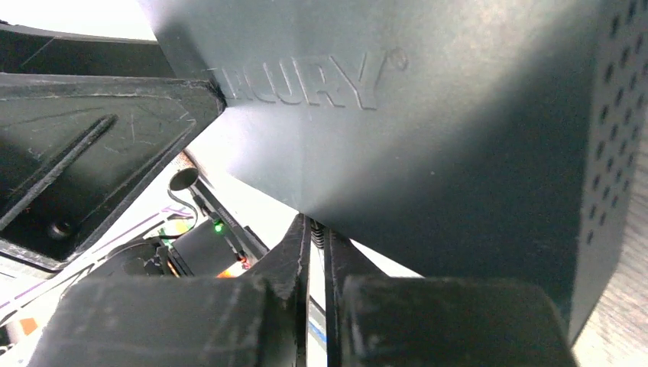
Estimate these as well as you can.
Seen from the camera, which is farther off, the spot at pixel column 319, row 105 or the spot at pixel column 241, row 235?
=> the spot at pixel column 241, row 235
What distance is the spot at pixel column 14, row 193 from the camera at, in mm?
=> around 106 mm
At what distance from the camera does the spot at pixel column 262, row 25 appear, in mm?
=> around 81 mm
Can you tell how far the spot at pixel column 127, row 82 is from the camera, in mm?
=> around 106 mm
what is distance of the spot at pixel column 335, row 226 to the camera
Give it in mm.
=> around 110 mm
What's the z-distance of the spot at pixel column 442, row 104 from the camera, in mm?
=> around 55 mm
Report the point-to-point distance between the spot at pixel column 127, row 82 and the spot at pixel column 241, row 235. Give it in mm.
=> around 273 mm
